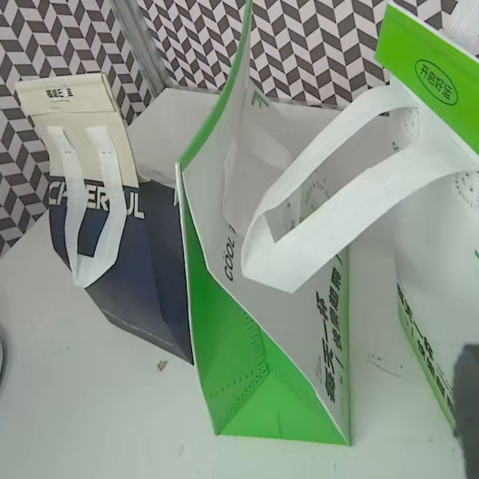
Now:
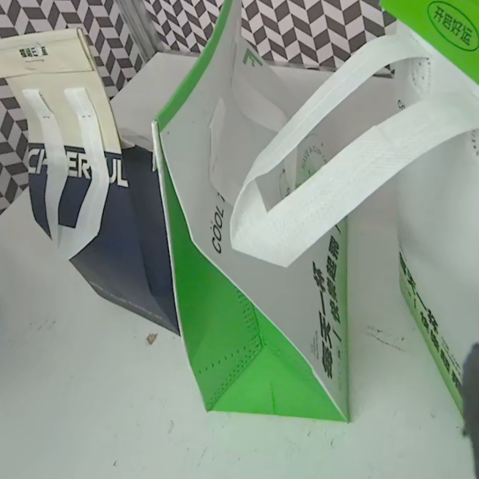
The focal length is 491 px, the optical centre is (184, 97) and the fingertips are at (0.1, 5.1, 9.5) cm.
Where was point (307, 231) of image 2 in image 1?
[311, 261]
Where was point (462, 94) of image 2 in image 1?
[445, 142]
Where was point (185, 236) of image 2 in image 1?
[201, 266]
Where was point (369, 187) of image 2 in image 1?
[365, 221]
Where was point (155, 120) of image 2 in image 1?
[177, 161]
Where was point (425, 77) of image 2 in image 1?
[414, 123]
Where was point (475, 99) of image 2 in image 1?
[456, 147]
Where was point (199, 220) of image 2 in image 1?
[213, 250]
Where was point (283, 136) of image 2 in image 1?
[289, 175]
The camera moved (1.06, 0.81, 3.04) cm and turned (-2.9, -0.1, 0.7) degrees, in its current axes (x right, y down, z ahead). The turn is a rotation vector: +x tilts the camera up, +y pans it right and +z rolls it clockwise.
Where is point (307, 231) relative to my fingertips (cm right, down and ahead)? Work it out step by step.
In image 1: (311, 261)
Lens distortion: small
With the camera's turn undone = (311, 261) rotated by (2.9, 0.1, -0.7) degrees = (312, 232)
Parallax in x = 312 - 307 = 5 px, too small to triangulate
Estimated depth ≈ 21.5 cm
Right of the camera ≈ 5.3 cm
Down from the camera ≈ 5.5 cm
From the fingertips = (right, down, depth) - fingertips = (5.3, 5.5, 21.5) - (0.1, 5.1, 9.5) = (5.2, 0.4, 12.0) cm
Between the fingers? no
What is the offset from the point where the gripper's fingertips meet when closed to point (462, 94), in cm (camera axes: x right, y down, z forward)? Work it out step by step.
In image 1: (445, 142)
Lens distortion: small, but non-square pixels can throw off triangulation
Estimated depth ≈ 20.6 cm
Right of the camera = (x - centre x) × depth / focal length = (462 - 184) × 20.6 / 491 = 11.7 cm
Down from the camera = (y - centre y) × depth / focal length = (94 - 97) × 20.6 / 491 = -0.1 cm
From the fingertips = (right, down, depth) - fingertips = (11.7, -0.1, 20.6) - (0.1, 5.1, 9.5) = (11.6, -5.2, 11.1) cm
Between the fingers? no
